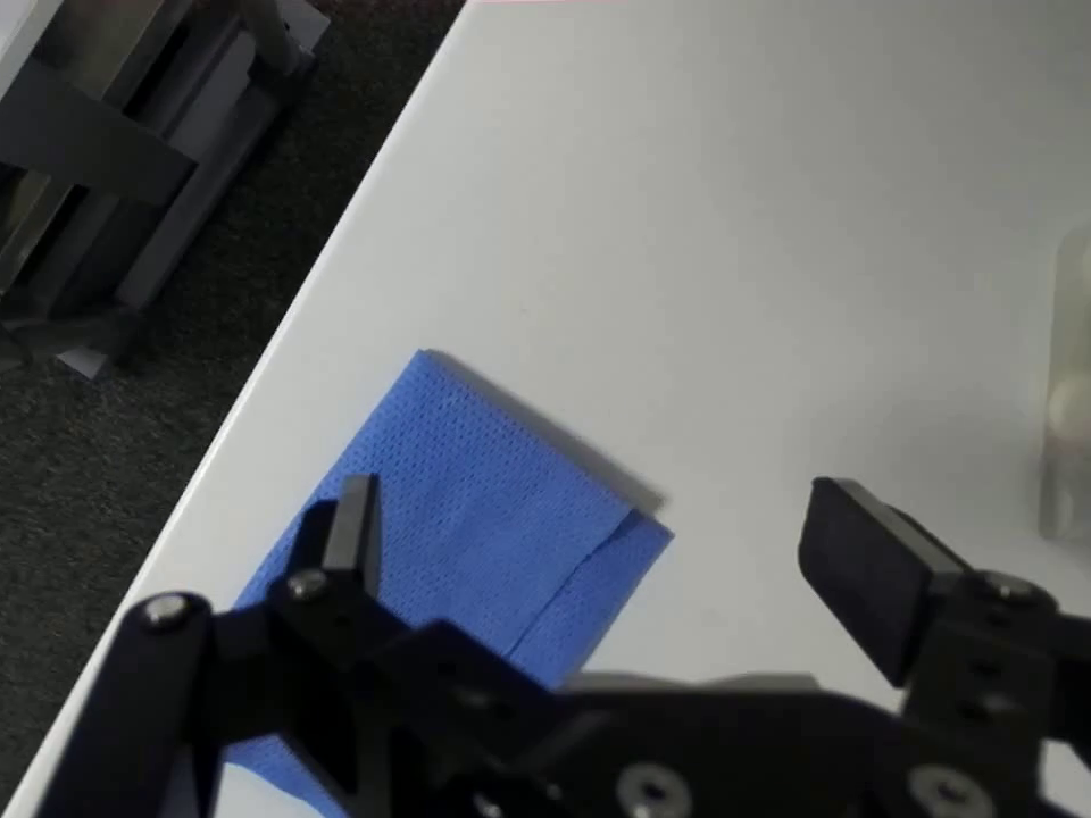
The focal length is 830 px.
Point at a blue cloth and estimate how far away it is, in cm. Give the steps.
Pixel: (519, 552)
Endpoints: (353, 439), (606, 628)
Apparent span = sqrt((606 - 353)^2 + (628 - 439)^2) = 316 px
Real span: about 13.5 cm
Distance from the camera = focal length * real span / apparent span = 830 * 13.5 / 316 = 35.5 cm
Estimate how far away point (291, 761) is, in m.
0.352
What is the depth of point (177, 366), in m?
1.228
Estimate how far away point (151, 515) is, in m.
1.266
